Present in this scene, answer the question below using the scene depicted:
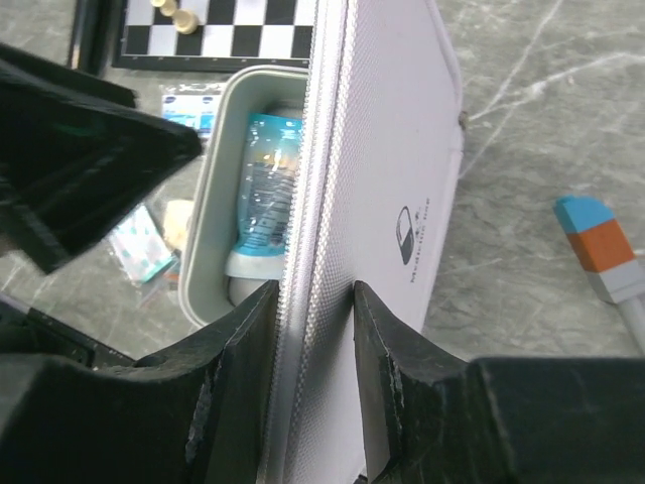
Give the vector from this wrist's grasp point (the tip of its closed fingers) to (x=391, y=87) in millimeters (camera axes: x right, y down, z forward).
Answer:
(30, -81, 11)

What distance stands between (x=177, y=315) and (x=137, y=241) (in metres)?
0.103

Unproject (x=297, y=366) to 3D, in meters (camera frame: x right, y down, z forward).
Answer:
(-0.010, 0.038, 0.118)

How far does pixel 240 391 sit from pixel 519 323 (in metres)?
0.363

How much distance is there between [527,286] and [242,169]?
31.0 centimetres

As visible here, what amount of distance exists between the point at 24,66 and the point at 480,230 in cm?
36.7

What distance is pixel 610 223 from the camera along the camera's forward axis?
1.107ft

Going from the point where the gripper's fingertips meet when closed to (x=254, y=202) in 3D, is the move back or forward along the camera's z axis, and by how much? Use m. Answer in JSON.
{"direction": "forward", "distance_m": 0.261}

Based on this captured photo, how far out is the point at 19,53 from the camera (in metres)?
0.184

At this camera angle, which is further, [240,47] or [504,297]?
[240,47]

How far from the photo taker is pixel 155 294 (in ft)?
1.578

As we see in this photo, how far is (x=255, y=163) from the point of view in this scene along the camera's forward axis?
41.2cm

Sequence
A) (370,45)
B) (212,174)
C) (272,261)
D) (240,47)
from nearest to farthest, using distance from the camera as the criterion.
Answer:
(370,45) < (212,174) < (272,261) < (240,47)

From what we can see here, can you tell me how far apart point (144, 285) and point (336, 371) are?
412 mm

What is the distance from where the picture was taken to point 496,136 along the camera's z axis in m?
0.389

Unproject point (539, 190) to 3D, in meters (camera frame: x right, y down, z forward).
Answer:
(0.202, -0.048, 0.380)

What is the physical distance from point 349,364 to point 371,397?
0.249ft

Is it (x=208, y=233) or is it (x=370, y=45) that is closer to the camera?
(x=370, y=45)

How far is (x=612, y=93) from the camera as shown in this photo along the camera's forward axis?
14.39 inches

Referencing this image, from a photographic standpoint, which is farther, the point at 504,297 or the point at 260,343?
the point at 504,297

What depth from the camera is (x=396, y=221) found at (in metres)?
0.196

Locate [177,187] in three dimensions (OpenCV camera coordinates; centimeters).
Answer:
(-18.3, -6.4, 47.4)

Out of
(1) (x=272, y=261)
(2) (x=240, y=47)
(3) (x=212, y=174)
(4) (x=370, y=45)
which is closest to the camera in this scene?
(4) (x=370, y=45)

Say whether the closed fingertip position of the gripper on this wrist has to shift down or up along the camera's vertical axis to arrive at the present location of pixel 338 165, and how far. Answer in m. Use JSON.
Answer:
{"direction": "up", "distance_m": 0.041}

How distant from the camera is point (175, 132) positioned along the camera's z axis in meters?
0.172

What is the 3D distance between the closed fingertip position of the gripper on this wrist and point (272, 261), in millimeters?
259

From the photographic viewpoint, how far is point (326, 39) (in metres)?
0.118
